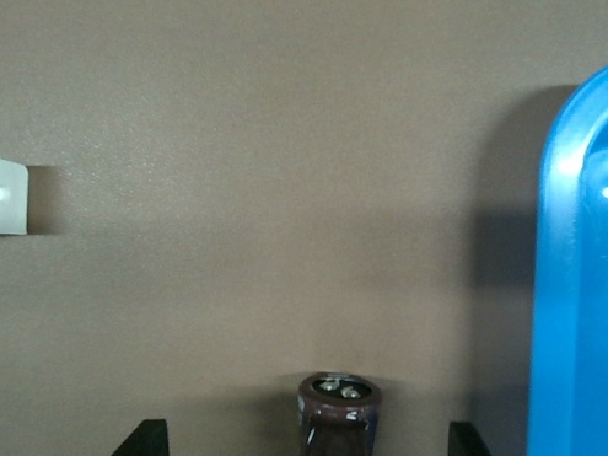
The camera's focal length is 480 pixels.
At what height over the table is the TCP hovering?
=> 2.1 centimeters
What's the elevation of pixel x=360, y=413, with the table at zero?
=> 2.5 centimeters
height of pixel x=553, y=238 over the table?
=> 3.2 centimeters
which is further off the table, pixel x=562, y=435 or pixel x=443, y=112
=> pixel x=562, y=435
